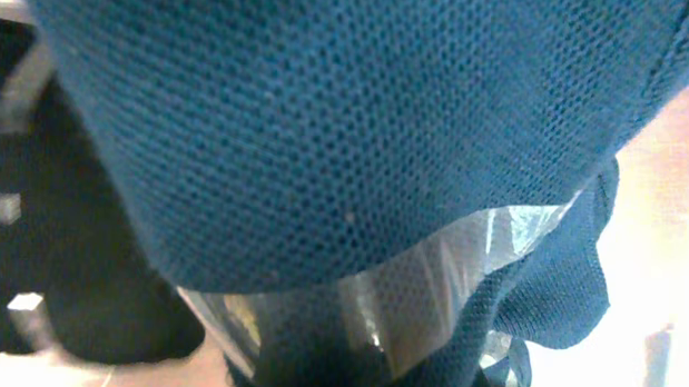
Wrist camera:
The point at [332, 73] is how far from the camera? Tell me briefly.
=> It's roughly 48 mm from the lens.
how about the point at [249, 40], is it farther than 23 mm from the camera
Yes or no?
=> yes
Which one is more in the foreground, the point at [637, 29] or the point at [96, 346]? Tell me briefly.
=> The point at [637, 29].
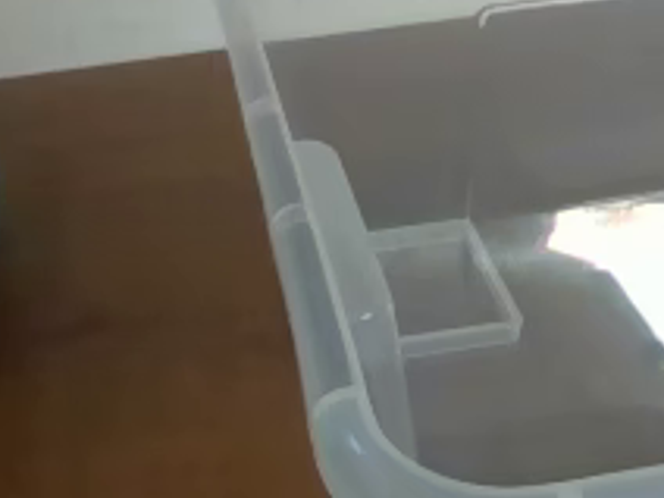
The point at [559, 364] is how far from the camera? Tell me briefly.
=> It's roughly 359 mm from the lens.
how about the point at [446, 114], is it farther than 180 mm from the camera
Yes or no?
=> yes
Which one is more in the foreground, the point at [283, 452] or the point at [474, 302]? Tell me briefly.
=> The point at [283, 452].
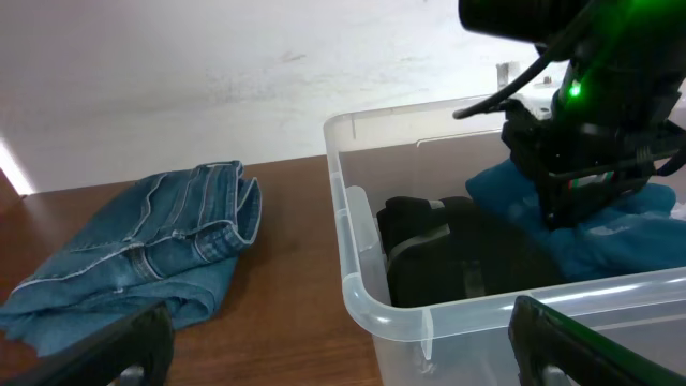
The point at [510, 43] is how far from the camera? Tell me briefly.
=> It's roughly 555 mm from the lens.
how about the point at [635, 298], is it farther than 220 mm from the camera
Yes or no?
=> no
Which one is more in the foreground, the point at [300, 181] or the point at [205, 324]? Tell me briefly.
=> The point at [205, 324].
